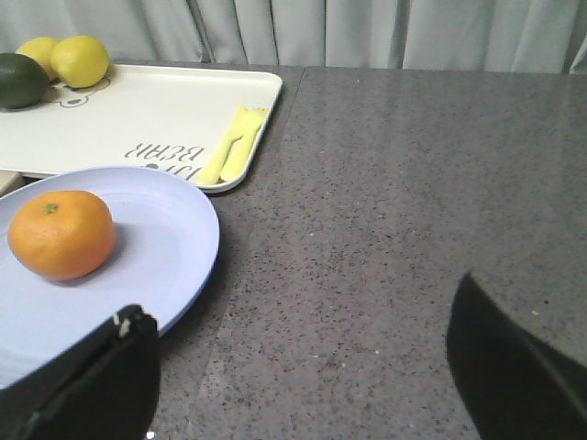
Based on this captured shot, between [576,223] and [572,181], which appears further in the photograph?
[572,181]

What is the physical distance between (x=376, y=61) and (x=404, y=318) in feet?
1.506

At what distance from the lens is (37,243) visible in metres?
0.332

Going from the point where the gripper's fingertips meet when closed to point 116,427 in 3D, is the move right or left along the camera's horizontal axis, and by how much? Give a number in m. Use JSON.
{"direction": "left", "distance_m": 0.039}

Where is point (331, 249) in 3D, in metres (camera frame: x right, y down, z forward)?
(0.035, 0.035, 0.387)

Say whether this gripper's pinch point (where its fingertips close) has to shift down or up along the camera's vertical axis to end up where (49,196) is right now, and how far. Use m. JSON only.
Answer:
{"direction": "up", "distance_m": 0.042}

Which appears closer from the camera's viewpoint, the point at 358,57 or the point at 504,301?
the point at 504,301

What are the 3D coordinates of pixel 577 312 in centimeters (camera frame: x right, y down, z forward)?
(20.8, 7.5, 33.0)

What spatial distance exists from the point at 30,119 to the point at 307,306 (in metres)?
0.452

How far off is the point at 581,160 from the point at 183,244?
0.410 meters

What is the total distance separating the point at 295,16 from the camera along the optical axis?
647 mm

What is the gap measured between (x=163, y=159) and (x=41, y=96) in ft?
0.777

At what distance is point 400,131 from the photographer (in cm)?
53.1

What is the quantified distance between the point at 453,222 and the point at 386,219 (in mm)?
59

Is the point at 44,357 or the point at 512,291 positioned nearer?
the point at 44,357

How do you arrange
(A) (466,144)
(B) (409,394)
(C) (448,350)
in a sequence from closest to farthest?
1. (C) (448,350)
2. (B) (409,394)
3. (A) (466,144)

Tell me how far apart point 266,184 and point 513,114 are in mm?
321

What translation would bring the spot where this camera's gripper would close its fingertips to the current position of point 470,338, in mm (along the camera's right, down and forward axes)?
(37, -3, -15)

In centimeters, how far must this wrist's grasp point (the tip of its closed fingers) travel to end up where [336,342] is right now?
21.3

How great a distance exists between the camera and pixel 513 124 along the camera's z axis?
53.3cm

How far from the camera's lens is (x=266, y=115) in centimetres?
54.6

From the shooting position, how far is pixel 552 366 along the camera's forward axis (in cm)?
7.9

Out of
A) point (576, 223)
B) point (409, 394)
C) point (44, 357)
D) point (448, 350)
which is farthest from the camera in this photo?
point (576, 223)

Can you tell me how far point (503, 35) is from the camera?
0.619 meters

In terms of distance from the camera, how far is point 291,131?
539 mm

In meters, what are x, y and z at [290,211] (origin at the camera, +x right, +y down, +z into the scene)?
(0.000, 0.002, 0.428)

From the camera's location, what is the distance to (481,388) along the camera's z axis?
3.86 inches
